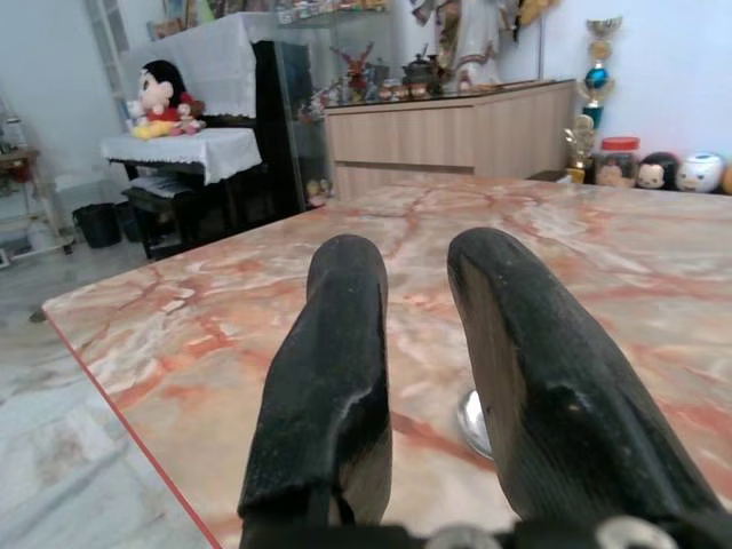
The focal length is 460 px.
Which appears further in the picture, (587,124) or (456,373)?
(587,124)

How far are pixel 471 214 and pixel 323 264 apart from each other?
75.1 cm

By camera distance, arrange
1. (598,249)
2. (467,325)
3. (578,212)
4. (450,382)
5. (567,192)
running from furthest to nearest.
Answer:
(567,192) → (578,212) → (598,249) → (450,382) → (467,325)

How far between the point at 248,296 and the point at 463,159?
82.8 centimetres

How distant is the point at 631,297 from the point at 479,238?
468 millimetres

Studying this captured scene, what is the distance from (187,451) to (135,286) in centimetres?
39.2

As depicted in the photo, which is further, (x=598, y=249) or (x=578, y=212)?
(x=578, y=212)

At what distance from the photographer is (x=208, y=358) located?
454 mm

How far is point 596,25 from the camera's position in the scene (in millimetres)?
1390

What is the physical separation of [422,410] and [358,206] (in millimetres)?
634

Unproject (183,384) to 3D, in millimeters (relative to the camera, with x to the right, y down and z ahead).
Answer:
(-167, 107, 418)

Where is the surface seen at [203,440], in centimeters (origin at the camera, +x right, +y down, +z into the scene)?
(-12.4, 13.1, 34.6)

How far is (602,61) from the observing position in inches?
55.96

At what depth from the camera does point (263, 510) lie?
61mm

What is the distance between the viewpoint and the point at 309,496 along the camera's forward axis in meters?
0.061

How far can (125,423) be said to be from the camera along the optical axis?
0.379 meters

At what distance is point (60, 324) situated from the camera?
22.41 inches

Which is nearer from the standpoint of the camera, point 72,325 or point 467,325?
point 467,325

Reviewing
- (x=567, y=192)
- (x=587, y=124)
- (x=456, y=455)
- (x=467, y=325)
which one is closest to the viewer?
(x=467, y=325)

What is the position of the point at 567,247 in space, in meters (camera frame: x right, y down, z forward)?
(0.273, -0.026, 0.624)

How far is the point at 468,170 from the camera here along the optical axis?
4.017 feet

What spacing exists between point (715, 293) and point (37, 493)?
159.6cm

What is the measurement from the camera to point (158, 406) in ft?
1.286
